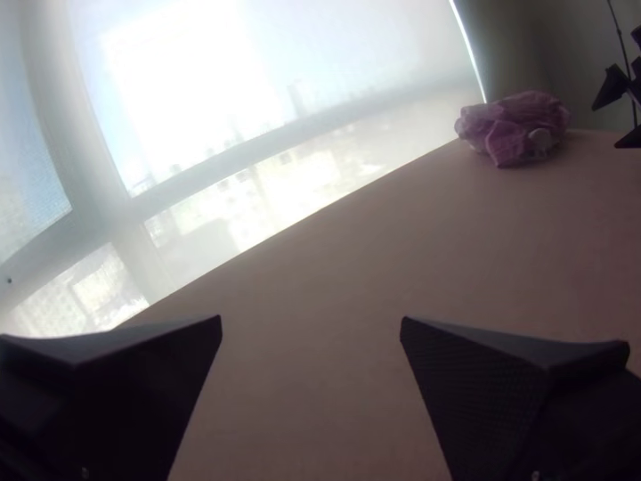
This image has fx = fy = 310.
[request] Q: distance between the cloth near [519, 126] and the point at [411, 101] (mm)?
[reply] 507mm.
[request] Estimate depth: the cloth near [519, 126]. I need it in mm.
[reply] 497mm.
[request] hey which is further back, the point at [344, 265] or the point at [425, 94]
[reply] The point at [425, 94].
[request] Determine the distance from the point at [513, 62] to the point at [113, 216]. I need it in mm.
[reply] 1419mm.
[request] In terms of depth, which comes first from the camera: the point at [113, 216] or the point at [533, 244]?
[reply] The point at [533, 244].
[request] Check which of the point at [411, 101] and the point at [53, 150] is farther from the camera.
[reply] The point at [411, 101].
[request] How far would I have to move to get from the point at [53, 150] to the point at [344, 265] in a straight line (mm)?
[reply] 671mm.
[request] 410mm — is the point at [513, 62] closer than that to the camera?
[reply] No.
